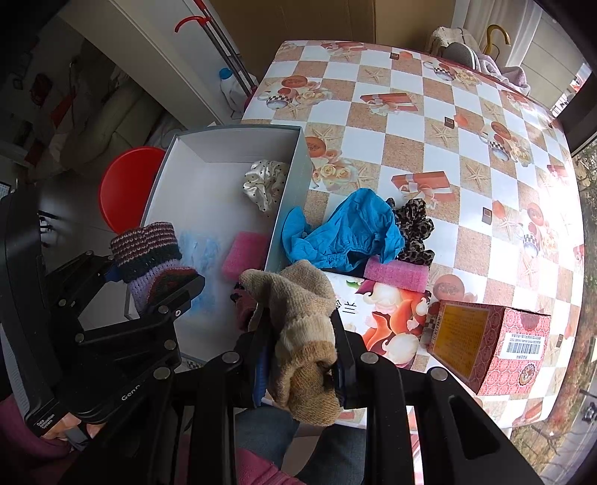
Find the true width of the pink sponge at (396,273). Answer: 2.8 cm
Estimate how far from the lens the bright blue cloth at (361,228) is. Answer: 24.3 cm
